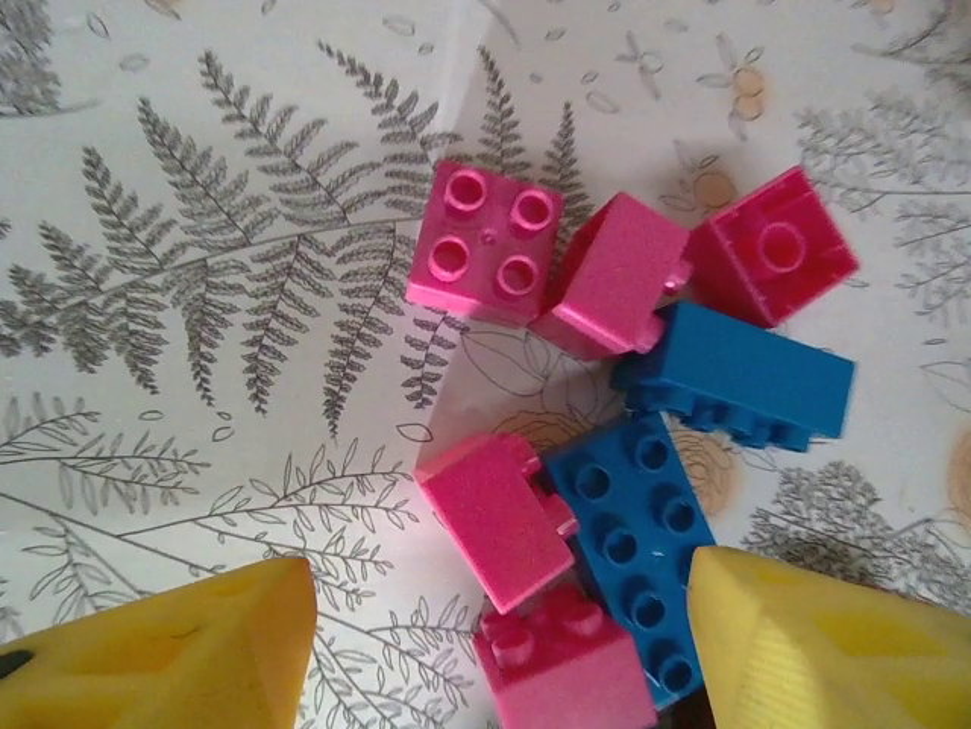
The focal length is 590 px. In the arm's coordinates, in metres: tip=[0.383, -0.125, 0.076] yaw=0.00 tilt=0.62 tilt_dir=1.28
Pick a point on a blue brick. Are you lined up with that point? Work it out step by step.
Blue brick: pixel (637, 555)
Spot straight below the gripper: (474, 553)
Gap right in the picture: about 0.039 m
Gap up in the picture: about -0.003 m
Picture right, in the arm's axes = (cos(yaw), sin(yaw)) = (cos(0.00), sin(0.00)) = (1.000, 0.000)
Picture up, in the arm's axes = (-sin(yaw), cos(yaw)) = (0.000, 1.000)
Move = gap right * picture right + gap up * picture up = 0.039 * (1.000, 0.000) + (-0.003) * (0.000, 1.000) = (0.039, -0.003) m
Target = tip + move = (0.383, -0.125) + (0.039, -0.003) = (0.422, -0.128) m
Length of the move = sqrt(0.039^2 + (-0.003)^2) = 0.039 m
Lined up (within 0.02 m)? 0.039 >= 0.02, so no
